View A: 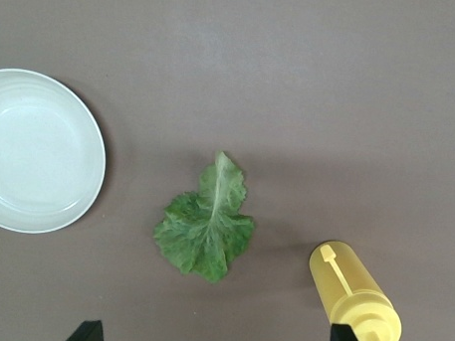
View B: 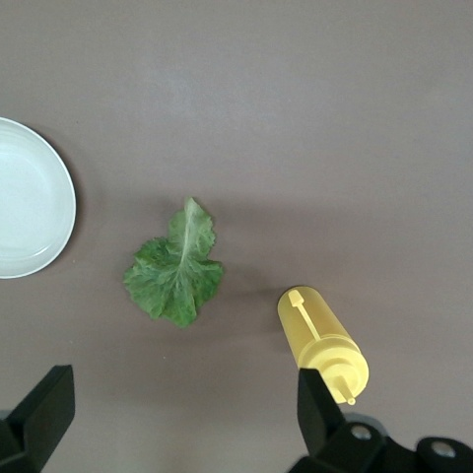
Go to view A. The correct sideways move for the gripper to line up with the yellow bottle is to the right.
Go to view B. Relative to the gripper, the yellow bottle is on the right.
